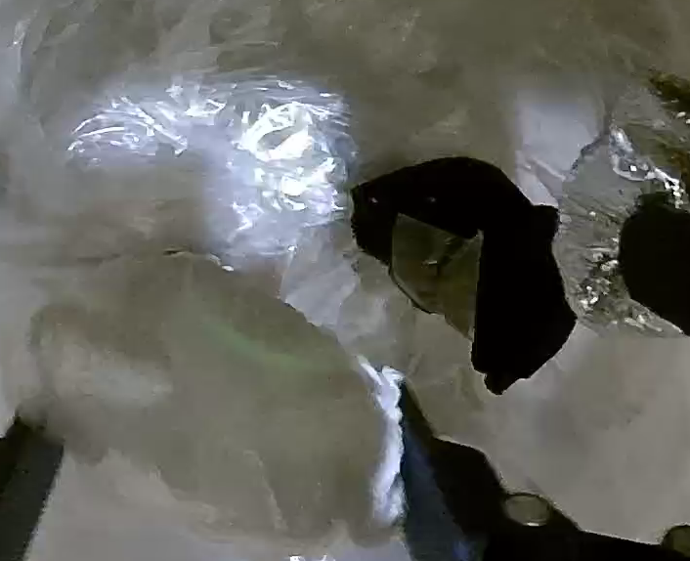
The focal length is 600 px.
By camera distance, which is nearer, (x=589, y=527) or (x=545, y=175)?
(x=589, y=527)

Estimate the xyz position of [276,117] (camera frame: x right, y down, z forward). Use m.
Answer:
(-0.027, -0.066, 0.238)

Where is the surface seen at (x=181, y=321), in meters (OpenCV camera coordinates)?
(-0.025, 0.006, 0.090)

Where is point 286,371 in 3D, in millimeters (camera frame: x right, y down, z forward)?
(-9, 14, 90)

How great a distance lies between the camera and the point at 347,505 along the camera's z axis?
0.281ft

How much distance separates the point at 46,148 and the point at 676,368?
234 mm

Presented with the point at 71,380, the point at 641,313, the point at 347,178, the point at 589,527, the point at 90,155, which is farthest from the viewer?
the point at 347,178

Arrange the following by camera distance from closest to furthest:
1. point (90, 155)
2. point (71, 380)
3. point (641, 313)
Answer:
point (71, 380) → point (641, 313) → point (90, 155)

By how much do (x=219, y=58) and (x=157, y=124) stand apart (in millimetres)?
39

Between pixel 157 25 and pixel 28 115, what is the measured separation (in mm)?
78

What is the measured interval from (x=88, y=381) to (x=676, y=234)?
0.331ft

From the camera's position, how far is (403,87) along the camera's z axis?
0.780 feet

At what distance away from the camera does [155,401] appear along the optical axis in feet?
0.27

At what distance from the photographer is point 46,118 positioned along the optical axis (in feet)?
0.59

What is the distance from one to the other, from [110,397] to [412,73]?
193 mm

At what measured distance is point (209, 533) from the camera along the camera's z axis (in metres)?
0.08

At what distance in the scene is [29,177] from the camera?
175 mm

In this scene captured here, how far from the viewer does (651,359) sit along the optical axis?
196 mm

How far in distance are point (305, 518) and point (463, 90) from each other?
0.663 ft

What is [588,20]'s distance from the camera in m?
0.18

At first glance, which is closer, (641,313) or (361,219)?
(641,313)

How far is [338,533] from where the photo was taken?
0.09 m

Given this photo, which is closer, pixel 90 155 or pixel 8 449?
pixel 8 449
